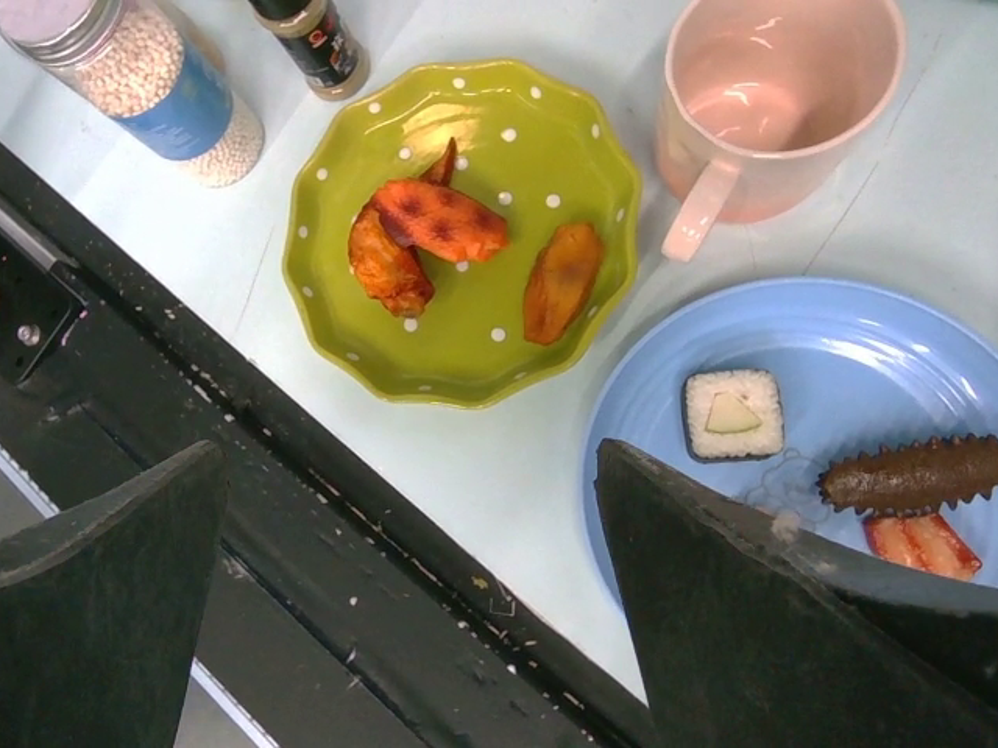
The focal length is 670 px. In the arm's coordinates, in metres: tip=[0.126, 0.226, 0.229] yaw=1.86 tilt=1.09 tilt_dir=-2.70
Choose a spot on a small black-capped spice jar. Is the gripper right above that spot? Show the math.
Small black-capped spice jar: at (312, 39)
Going straight down, the gripper lands at: (531, 482)
Offset right in the image ≈ -0.101 m
Offset up in the image ≈ 0.233 m
Image right, in the arm's axes = (cos(yaw), sin(yaw)) = (cos(1.86), sin(1.86)) = (-0.285, 0.958)
Image up, in the arm's axes = (-sin(yaw), cos(yaw)) = (-0.958, -0.285)
Move = offset right × image right + offset up × image up = -0.101 × (-0.285, 0.958) + 0.233 × (-0.958, -0.285) = (-0.194, -0.163) m
Goal = tip + move = (0.126, 0.226) + (-0.194, -0.163) = (-0.068, 0.063) m
Distance to move = √((-0.194)² + (-0.163)²) = 0.253 m
Lined up (within 0.02 m)? 0.253 ≥ 0.02, so no
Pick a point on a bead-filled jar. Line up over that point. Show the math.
Bead-filled jar: at (111, 45)
Going straight down, the gripper lands at: (531, 482)
Offset right in the image ≈ -0.165 m
Offset up in the image ≈ 0.192 m
Image right, in the arm's axes = (cos(yaw), sin(yaw)) = (cos(1.86), sin(1.86)) = (-0.285, 0.958)
Image up, in the arm's axes = (-sin(yaw), cos(yaw)) = (-0.958, -0.285)
Move = offset right × image right + offset up × image up = -0.165 × (-0.285, 0.958) + 0.192 × (-0.958, -0.285) = (-0.137, -0.213) m
Goal = tip + move = (0.126, 0.226) + (-0.137, -0.213) = (-0.011, 0.013) m
Distance to move = √((-0.137)² + (-0.213)²) = 0.253 m
Lined up to begin with (within 0.02 m)? 0.253 ≥ 0.02, so no
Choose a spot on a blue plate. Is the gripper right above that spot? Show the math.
Blue plate: at (891, 377)
Going straight down, the gripper lands at: (531, 482)
Offset right in the image ≈ 0.168 m
Offset up in the image ≈ 0.046 m
Image right, in the arm's axes = (cos(yaw), sin(yaw)) = (cos(1.86), sin(1.86)) = (-0.285, 0.958)
Image up, in the arm's axes = (-sin(yaw), cos(yaw)) = (-0.958, -0.285)
Move = offset right × image right + offset up × image up = 0.168 × (-0.285, 0.958) + 0.046 × (-0.958, -0.285) = (-0.092, 0.148) m
Goal = tip + move = (0.126, 0.226) + (-0.092, 0.148) = (0.034, 0.374) m
Distance to move = √((-0.092)² + 0.148²) = 0.174 m
Lined up (within 0.02 m)? 0.174 ≥ 0.02, so no
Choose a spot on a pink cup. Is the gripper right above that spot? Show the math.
Pink cup: at (780, 66)
Going straight down, the gripper lands at: (531, 482)
Offset right in the image ≈ 0.130 m
Offset up in the image ≈ 0.195 m
Image right, in the arm's axes = (cos(yaw), sin(yaw)) = (cos(1.86), sin(1.86)) = (-0.285, 0.958)
Image up, in the arm's axes = (-sin(yaw), cos(yaw)) = (-0.958, -0.285)
Move = offset right × image right + offset up × image up = 0.130 × (-0.285, 0.958) + 0.195 × (-0.958, -0.285) = (-0.224, 0.069) m
Goal = tip + move = (0.126, 0.226) + (-0.224, 0.069) = (-0.098, 0.295) m
Distance to move = √((-0.224)² + 0.069²) = 0.234 m
Lined up (within 0.02 m)? 0.234 ≥ 0.02, so no
